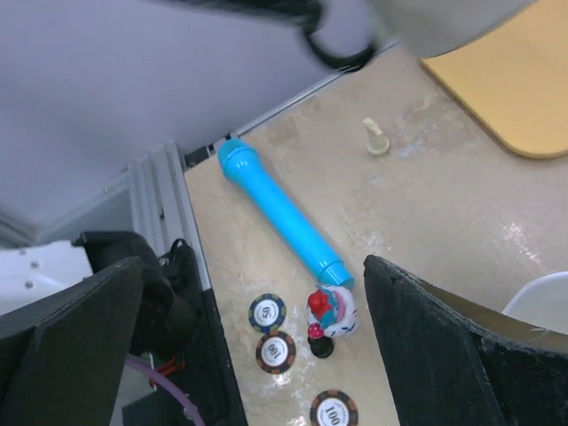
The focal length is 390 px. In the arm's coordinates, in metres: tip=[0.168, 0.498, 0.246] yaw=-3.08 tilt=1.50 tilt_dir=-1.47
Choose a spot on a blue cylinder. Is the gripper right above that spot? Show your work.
Blue cylinder: pixel (240, 164)
Where the gripper would land: (372, 410)
Gap right in the image: about -0.089 m
Gap up in the image: about 0.258 m
Image right, in the arm's axes = (cos(yaw), sin(yaw)) = (cos(-3.08), sin(-3.08)) = (-0.998, -0.062)
Image up, in the arm's axes = (-sin(yaw), cos(yaw)) = (0.062, -0.998)
Move = gap right * image right + gap up * image up = -0.089 * (-0.998, -0.062) + 0.258 * (0.062, -0.998) = (0.105, -0.252) m
Target = tip + move = (0.168, 0.498) + (0.105, -0.252) = (0.273, 0.246) m
Length of the move = sqrt(0.105^2 + (-0.252)^2) = 0.273 m
Lined up (within 0.02 m)? 0.273 >= 0.02, so no
